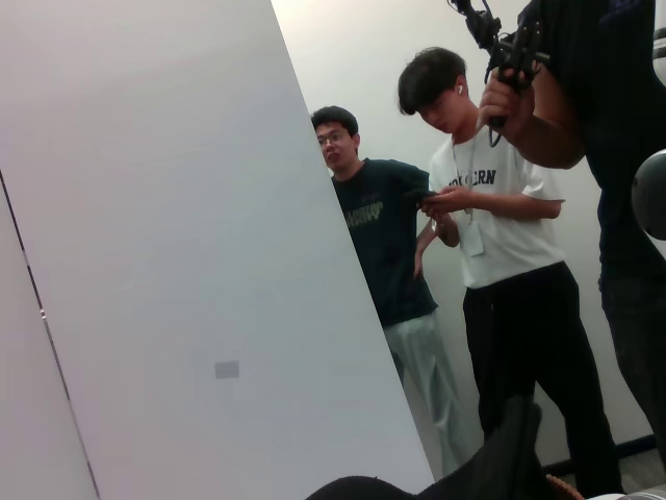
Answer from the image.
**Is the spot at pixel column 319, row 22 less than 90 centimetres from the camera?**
No

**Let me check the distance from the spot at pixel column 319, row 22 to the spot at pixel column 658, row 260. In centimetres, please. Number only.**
146.6

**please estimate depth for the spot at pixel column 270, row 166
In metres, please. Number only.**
0.794

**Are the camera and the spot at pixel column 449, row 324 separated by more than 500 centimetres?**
No

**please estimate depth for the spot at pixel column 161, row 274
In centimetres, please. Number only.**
79.8

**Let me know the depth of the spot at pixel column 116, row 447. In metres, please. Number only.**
0.796

